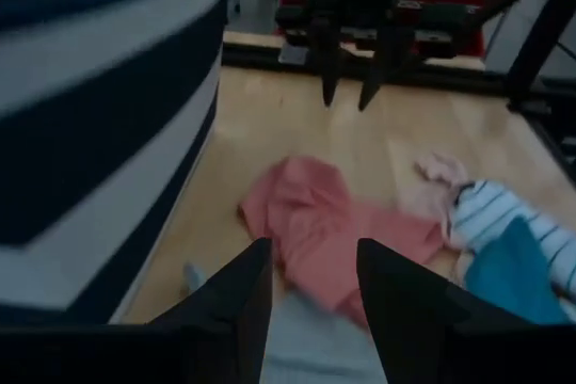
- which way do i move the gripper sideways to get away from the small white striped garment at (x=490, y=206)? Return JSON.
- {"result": "left"}
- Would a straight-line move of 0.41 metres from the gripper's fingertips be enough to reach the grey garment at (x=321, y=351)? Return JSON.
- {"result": true}
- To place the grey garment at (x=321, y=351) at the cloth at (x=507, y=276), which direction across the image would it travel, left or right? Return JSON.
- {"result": "right"}
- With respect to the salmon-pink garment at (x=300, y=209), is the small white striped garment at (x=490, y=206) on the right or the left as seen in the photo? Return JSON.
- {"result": "right"}
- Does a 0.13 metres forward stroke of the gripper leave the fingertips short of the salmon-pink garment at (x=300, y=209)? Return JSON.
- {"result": true}
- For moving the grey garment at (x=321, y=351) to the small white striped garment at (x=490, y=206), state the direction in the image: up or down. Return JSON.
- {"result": "up"}
